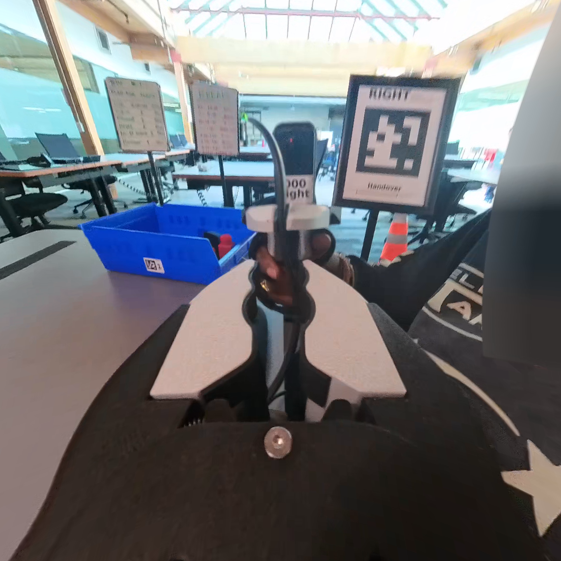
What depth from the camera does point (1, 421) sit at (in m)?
0.24

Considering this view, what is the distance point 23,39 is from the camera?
12.440 ft

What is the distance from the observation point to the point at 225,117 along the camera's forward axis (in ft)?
4.27

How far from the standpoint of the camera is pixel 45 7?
116.12 inches

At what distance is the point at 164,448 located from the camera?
0.05 m

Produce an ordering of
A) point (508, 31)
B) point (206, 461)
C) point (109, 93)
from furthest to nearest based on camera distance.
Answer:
1. point (508, 31)
2. point (109, 93)
3. point (206, 461)

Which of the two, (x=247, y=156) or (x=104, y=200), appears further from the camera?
(x=104, y=200)

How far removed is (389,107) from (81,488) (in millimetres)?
742

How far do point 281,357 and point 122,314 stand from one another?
0.889ft

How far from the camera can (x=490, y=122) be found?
13.753ft

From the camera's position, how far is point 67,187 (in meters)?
3.13

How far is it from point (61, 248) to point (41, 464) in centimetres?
59.2

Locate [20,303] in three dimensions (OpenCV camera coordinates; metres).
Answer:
(-0.448, 0.040, 0.407)

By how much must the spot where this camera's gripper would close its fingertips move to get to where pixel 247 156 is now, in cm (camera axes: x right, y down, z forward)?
(-36.9, -139.3, 252.5)

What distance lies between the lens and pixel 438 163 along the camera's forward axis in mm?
562

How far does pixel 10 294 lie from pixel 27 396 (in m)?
0.29

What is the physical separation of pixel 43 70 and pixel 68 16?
1.07 metres

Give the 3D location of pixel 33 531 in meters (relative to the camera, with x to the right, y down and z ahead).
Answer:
(-0.044, 0.045, 0.042)

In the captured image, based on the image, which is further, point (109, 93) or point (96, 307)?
point (109, 93)

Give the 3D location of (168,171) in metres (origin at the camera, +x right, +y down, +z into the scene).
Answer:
(-2.105, -2.044, 4.421)

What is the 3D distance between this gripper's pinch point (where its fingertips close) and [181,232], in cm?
58.1

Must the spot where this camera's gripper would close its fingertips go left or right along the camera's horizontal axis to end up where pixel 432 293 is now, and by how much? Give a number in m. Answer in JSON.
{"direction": "right", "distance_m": 0.197}

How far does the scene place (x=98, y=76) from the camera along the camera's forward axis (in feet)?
15.51

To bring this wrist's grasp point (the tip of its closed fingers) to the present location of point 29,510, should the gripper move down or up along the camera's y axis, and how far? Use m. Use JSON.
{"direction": "down", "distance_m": 0.185}

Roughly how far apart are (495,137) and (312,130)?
576.8 centimetres

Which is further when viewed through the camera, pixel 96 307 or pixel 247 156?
pixel 247 156

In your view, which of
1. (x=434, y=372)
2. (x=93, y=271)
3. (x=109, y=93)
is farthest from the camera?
(x=109, y=93)
